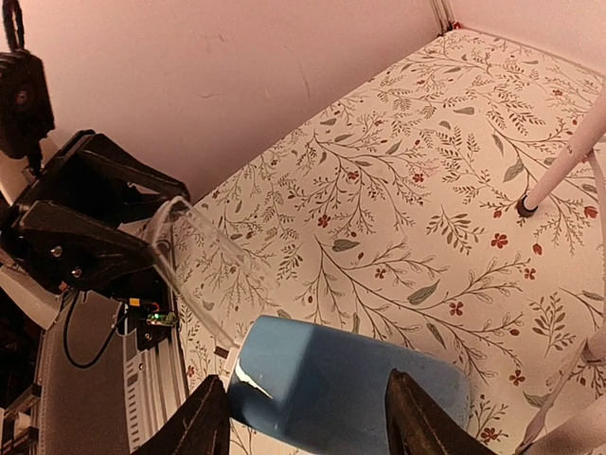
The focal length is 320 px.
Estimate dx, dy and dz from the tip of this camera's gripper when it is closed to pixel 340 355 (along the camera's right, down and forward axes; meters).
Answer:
(0.010, -0.012, 0.001)

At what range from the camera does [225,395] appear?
0.09 metres

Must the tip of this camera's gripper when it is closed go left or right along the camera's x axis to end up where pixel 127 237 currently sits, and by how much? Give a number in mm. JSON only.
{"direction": "left", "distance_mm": 85}

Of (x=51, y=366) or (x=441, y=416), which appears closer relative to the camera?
(x=441, y=416)

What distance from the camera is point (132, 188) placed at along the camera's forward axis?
7.46 inches

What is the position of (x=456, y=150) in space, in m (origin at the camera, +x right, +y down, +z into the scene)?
(0.172, -0.085, 0.331)

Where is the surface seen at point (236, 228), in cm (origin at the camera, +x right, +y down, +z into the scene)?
(-9.5, 0.5, 44.5)

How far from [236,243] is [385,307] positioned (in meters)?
0.23

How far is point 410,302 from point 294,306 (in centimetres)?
12.0

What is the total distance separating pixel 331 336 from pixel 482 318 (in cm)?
19.7

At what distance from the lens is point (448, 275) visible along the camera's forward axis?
264mm

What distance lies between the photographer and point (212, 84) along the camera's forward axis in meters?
0.53

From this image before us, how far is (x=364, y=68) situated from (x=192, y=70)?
34.4 centimetres

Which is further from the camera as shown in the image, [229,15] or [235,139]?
[235,139]

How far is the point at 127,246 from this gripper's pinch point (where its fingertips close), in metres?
0.10

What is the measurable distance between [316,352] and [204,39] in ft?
1.80

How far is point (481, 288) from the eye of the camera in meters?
0.24

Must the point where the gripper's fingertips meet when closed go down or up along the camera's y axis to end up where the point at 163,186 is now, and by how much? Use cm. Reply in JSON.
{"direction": "up", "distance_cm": 7.4}

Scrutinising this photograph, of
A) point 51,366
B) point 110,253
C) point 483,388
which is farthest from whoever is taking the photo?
point 51,366

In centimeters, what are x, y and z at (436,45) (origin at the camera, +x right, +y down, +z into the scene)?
(22.7, -30.8, 46.2)

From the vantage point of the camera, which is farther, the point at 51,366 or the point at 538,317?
the point at 51,366

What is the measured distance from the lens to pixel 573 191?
0.768 ft

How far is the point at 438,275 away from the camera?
269 mm

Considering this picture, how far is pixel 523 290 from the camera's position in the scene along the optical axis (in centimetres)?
22.1

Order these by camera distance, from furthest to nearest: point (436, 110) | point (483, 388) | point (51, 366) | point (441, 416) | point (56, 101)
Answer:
point (51, 366)
point (56, 101)
point (436, 110)
point (483, 388)
point (441, 416)

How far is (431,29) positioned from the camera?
51.0cm

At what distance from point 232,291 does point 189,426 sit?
1.066 feet
